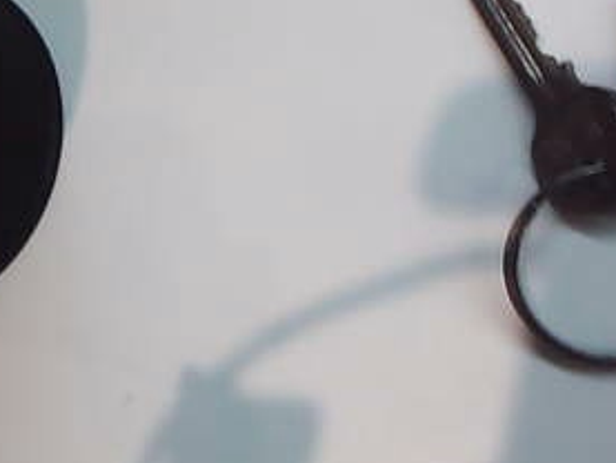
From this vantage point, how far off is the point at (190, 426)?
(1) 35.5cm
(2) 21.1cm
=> (2)
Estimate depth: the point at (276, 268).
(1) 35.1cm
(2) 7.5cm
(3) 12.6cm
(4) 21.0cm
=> (4)
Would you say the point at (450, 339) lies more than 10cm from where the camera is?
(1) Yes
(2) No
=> (1)
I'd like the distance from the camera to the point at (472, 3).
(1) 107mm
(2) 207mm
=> (2)
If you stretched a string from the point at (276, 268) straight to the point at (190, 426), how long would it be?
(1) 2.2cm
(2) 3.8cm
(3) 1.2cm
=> (2)
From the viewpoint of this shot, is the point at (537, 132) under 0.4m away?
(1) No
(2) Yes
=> (2)
